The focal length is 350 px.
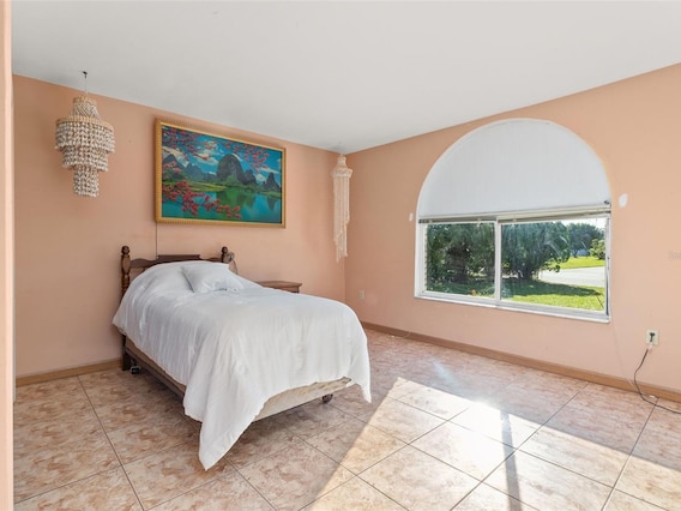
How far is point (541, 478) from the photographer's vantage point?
71.4 inches

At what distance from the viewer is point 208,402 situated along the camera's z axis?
179 cm

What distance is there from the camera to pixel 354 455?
1952 millimetres

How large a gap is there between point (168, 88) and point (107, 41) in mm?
698

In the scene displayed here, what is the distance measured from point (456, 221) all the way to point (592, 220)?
51.1 inches

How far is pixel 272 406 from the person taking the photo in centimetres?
209

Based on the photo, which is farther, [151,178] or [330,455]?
[151,178]

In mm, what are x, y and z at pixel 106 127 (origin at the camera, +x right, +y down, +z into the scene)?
(-1896, -1031, 2754)

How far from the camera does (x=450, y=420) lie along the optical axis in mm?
2388

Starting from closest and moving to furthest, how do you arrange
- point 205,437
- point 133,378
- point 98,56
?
point 205,437 < point 98,56 < point 133,378

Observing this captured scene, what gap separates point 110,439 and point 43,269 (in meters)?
1.74

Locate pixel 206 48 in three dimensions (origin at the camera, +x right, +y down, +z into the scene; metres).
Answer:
(-0.95, -1.47, 2.45)

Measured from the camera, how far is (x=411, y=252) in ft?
14.6

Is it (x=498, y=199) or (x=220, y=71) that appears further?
(x=498, y=199)

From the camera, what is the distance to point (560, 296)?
3454 mm

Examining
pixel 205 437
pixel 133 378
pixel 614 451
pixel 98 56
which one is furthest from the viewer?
pixel 133 378

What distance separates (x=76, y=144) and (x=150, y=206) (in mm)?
928

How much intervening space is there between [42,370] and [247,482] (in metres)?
2.39

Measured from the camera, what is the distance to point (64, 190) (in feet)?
9.69

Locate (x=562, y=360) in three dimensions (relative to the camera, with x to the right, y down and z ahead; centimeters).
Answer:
(205, 97, 331)

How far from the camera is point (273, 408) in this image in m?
2.10

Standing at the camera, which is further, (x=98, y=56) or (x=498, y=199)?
(x=498, y=199)

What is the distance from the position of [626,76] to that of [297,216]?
11.5 feet
